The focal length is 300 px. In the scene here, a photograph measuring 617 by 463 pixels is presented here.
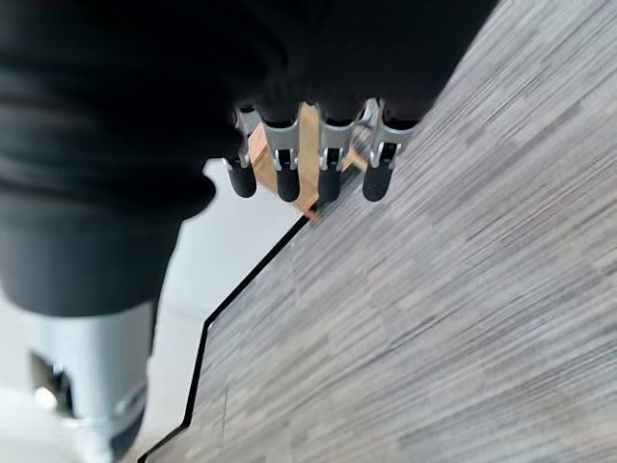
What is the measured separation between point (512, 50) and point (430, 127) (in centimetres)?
27.8

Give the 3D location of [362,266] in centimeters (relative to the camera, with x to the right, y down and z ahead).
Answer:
(20.8, 6.3, 92.9)

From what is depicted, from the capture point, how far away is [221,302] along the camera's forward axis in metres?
1.689

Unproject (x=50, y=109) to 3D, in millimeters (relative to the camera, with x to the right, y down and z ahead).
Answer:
(-36, -20, 45)

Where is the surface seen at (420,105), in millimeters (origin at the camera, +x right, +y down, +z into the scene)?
(36, -40, 87)

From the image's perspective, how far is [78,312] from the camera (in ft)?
0.221

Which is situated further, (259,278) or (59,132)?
(259,278)

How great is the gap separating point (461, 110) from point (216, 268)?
1.233m

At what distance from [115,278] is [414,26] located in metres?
0.081

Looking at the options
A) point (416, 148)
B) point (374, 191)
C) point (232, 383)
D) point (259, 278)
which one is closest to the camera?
point (374, 191)

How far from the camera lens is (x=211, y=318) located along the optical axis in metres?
1.742

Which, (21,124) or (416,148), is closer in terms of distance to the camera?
(21,124)

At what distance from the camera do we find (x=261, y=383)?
3.439 feet

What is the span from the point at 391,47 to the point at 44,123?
6.7cm

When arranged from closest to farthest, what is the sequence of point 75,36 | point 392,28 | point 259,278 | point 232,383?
1. point 75,36
2. point 392,28
3. point 232,383
4. point 259,278

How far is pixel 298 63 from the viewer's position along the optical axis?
64 mm

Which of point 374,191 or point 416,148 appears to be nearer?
point 374,191

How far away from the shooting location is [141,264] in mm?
67

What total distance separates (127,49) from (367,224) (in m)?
0.994

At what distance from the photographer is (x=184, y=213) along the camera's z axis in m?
0.064

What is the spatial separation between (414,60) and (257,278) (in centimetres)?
148.2

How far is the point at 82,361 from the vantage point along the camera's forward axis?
83 millimetres

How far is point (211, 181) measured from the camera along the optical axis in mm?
68
